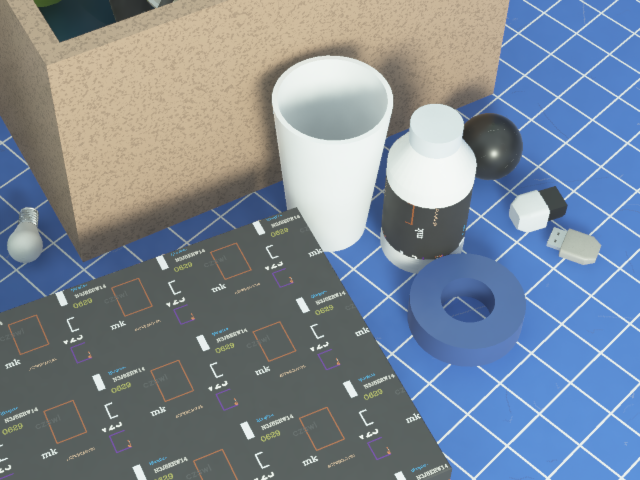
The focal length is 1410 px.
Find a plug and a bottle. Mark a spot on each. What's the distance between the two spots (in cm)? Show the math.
Plug: at (574, 245), depth: about 86.9 cm
Bottle: at (427, 190), depth: about 80.1 cm
Difference across the image: about 10.1 cm
Depth difference = 86.9 - 80.1 = 6.8 cm
Straight-line distance = sqrt(difference across the image^2 + depth difference^2) = sqrt(10.1^2 + 6.8^2) = 12.2 cm
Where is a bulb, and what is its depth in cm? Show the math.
Position in the image: (26, 237)
Edges: (15, 230), (41, 241)
Apparent size = sqrt((41 - 15)^2 + (241 - 230)^2) = 28 px
Physical size: about 1.7 cm
Distance from the camera = focal length * physical size / apparent size = 1410 * 1.7 / 28 = 85.6 cm
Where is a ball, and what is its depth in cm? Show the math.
Position in the image: (493, 145)
Edges: (484, 113), (504, 175)
Apparent size = sqrt((504 - 484)^2 + (175 - 113)^2) = 65 px
Physical size: about 4.1 cm
Distance from the camera = focal length * physical size / apparent size = 1410 * 4.1 / 65 = 88.9 cm
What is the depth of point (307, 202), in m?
0.830
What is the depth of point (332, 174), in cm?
80.0
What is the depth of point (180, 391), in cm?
74.5
